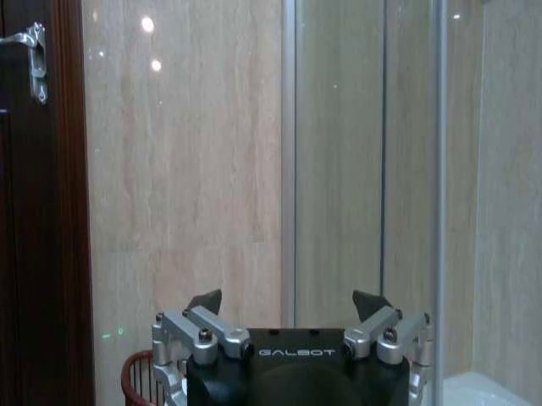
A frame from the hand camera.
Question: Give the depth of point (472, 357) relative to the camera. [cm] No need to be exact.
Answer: 109

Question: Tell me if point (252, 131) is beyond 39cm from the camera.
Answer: Yes

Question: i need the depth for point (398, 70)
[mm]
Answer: 440

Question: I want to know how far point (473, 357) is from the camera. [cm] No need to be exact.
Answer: 109

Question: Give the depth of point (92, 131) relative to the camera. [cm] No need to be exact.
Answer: 64

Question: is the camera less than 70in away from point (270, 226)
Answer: Yes

